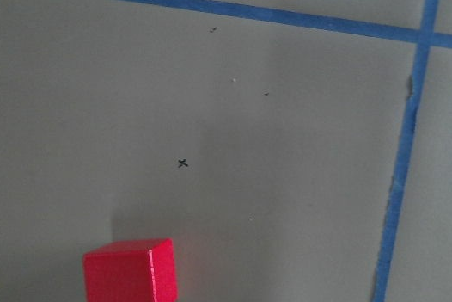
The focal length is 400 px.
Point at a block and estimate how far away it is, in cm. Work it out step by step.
Location: (130, 274)
Edge pixels: (85, 284), (175, 278)
Apparent size = sqrt((175 - 85)^2 + (284 - 278)^2) = 90 px
Physical size ≈ 6.5 cm
Depth = focal length * physical size / apparent size = 400 * 6.5 / 90 = 28.9 cm
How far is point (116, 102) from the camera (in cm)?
31.6
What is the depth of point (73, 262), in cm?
32.2
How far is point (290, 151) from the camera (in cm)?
30.6
